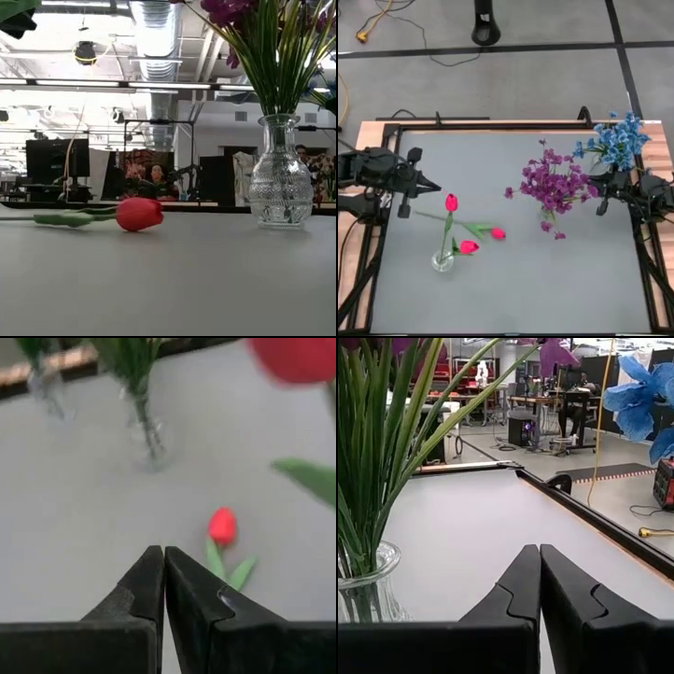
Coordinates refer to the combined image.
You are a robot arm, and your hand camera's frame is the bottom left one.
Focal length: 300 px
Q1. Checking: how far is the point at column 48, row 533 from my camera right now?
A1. 17.3 inches

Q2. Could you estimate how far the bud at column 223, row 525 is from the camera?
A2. 15.2 inches

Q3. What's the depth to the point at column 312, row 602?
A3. 13.5 inches

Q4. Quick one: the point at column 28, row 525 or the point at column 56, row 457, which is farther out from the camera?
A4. the point at column 56, row 457

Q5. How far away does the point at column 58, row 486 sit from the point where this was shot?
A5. 19.5 inches

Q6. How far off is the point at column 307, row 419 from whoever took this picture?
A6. 20.3 inches

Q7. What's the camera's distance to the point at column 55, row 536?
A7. 17.1 inches

